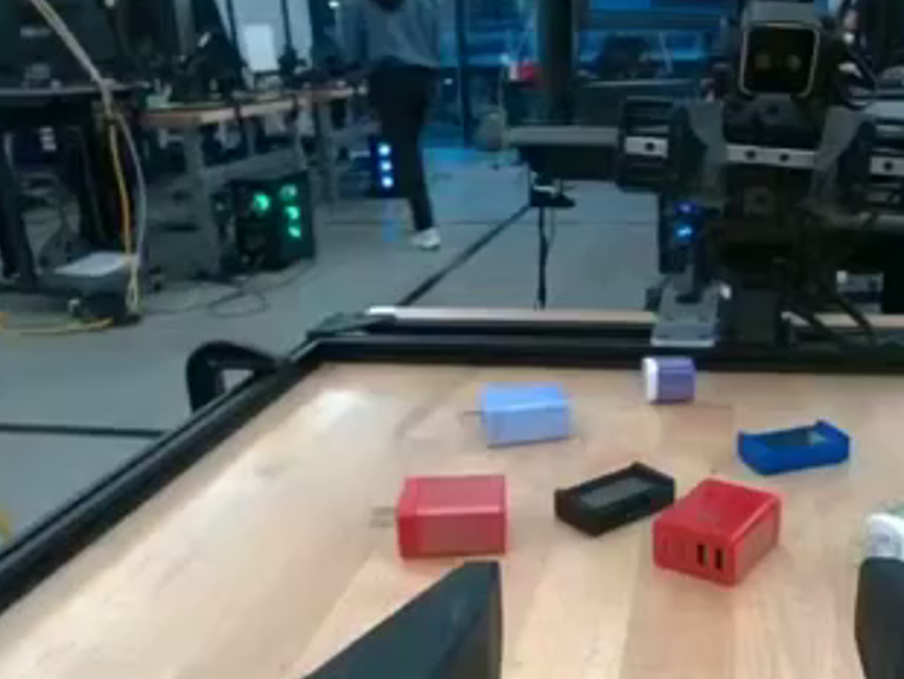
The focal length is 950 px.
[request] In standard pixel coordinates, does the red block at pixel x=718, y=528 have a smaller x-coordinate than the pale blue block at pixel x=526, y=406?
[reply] No
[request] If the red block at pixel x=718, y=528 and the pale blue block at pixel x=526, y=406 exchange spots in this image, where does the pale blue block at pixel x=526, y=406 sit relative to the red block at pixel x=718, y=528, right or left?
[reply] Right
